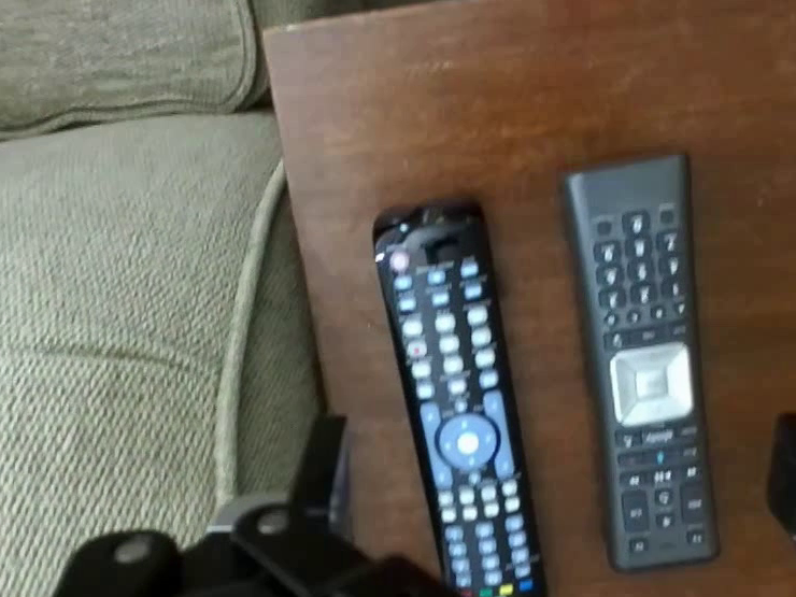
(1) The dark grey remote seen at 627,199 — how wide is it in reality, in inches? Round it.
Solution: Just about 2 in.
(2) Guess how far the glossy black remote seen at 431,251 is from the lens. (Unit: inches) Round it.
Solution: 13 in or so.
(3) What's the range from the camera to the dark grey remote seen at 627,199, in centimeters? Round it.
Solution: The dark grey remote seen at 627,199 sits about 32 cm away.
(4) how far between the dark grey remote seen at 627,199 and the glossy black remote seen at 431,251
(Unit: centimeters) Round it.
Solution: Approximately 8 cm.
